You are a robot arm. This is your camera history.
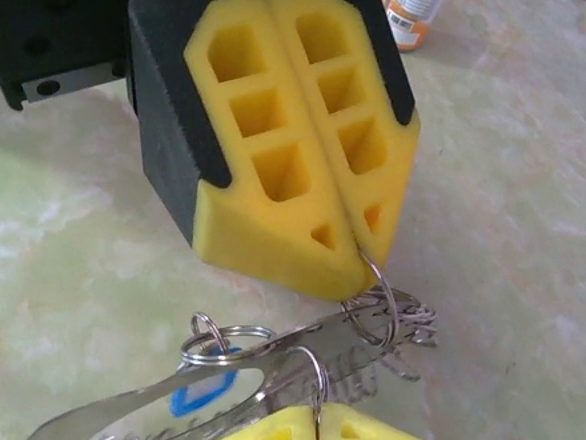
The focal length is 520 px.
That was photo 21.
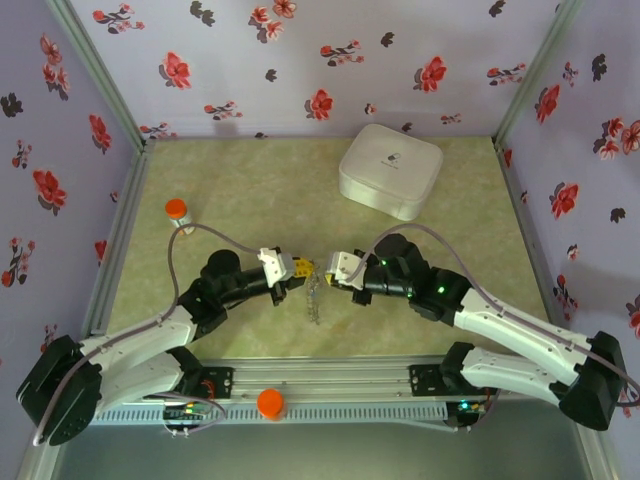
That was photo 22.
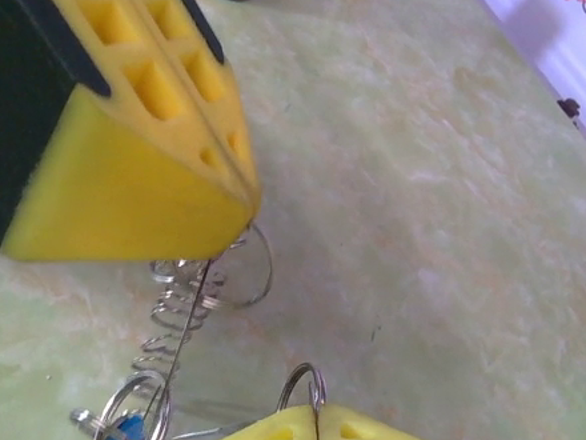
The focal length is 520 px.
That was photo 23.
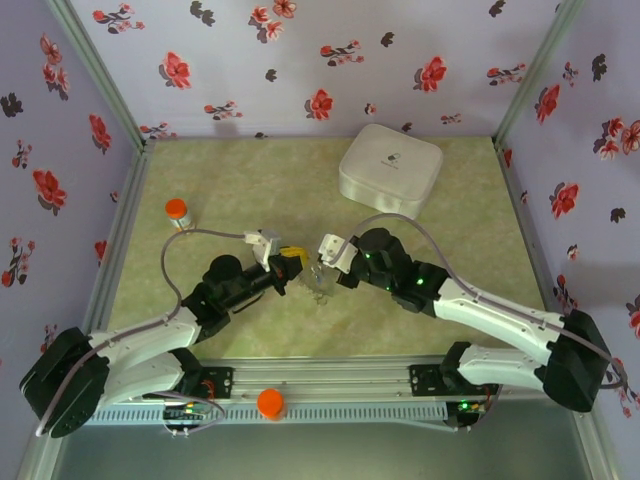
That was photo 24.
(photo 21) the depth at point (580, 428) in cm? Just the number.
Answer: 33.2
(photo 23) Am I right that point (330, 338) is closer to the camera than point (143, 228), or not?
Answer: No.
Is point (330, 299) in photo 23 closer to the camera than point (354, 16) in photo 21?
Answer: No.
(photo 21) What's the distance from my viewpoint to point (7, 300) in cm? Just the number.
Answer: 29.0
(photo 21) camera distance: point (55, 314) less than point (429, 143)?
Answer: Yes.
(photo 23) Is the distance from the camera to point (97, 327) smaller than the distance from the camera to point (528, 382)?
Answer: Yes.
